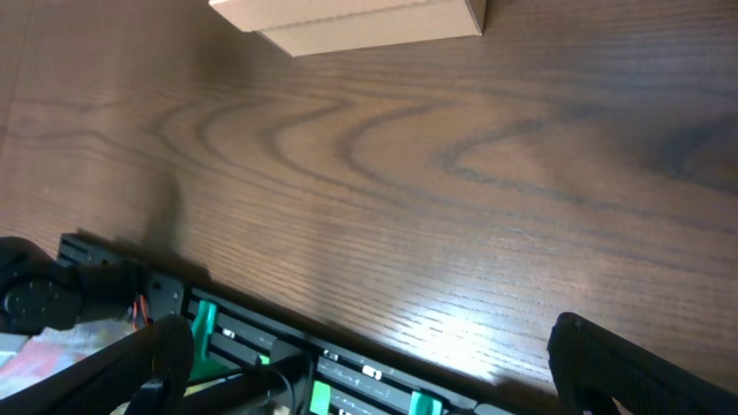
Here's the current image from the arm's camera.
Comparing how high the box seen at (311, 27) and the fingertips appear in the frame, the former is higher.
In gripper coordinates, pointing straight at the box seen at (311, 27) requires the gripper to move up.
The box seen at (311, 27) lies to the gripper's left.
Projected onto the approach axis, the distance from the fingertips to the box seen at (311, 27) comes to 269 mm.
